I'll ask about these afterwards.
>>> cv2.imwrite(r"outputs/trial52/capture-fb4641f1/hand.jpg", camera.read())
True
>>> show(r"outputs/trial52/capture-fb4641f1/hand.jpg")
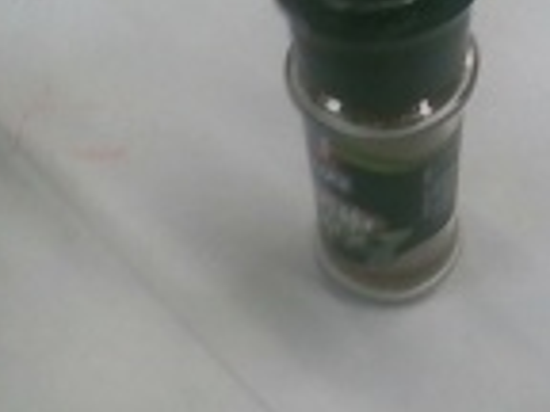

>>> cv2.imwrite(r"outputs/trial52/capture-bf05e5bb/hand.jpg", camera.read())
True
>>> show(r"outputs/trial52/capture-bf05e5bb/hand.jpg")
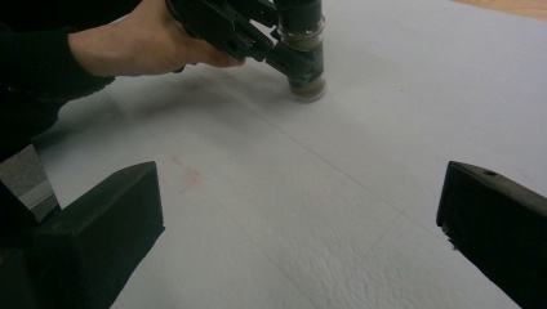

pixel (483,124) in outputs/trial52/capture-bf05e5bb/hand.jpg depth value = 25 cm
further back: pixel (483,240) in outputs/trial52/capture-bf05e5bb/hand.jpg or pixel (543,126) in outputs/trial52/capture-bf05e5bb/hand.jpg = pixel (543,126) in outputs/trial52/capture-bf05e5bb/hand.jpg
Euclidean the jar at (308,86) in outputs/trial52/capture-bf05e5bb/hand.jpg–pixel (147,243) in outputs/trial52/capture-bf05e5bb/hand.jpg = 23 cm
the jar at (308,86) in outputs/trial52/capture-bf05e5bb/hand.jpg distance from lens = 28 cm
